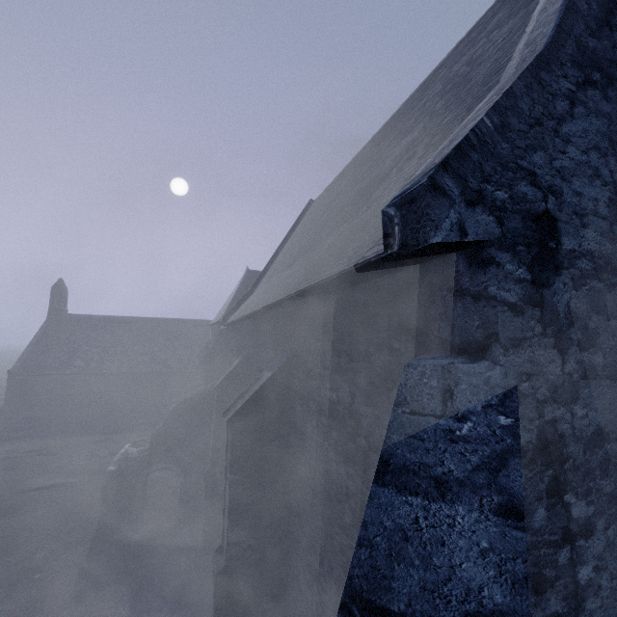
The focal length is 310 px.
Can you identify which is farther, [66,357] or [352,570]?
[66,357]

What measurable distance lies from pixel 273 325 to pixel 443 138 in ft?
16.4

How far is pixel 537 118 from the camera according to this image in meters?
2.41

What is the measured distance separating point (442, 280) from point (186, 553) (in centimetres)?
1093

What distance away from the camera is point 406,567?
4.40ft

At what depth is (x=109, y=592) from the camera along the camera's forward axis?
7.61m

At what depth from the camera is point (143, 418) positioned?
2453 cm

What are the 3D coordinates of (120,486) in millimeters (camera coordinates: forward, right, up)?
(11281, -6857, -6504)

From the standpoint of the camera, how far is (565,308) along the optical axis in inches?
90.8

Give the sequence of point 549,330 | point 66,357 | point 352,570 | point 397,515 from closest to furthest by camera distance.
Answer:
1. point 352,570
2. point 397,515
3. point 549,330
4. point 66,357

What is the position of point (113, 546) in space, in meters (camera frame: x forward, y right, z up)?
(9.31, -5.89, -7.17)

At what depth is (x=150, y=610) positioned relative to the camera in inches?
280

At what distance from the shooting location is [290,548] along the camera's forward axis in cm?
543

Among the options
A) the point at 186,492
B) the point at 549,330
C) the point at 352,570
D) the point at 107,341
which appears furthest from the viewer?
the point at 107,341

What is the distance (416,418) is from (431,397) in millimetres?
178

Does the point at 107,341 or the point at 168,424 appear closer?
the point at 168,424

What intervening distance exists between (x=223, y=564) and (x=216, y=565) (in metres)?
0.18

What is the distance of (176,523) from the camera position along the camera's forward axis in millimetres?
10555

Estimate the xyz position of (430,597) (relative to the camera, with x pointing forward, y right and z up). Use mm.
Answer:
(1239, 490, -1160)

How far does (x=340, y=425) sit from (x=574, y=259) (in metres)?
2.95

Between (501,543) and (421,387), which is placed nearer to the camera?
(501,543)

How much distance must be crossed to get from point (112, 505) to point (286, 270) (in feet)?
32.8

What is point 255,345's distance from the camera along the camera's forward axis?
9.10m
